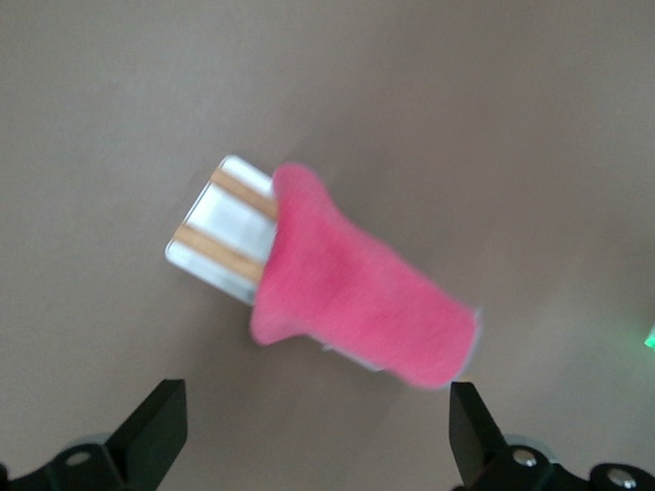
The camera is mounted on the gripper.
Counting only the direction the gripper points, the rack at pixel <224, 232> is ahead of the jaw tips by 0.231 m.
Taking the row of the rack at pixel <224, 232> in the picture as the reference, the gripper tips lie below it.
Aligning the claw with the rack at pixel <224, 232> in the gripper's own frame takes 0.099 m left and 0.031 m up.
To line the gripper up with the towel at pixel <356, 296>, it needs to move 0.016 m right.
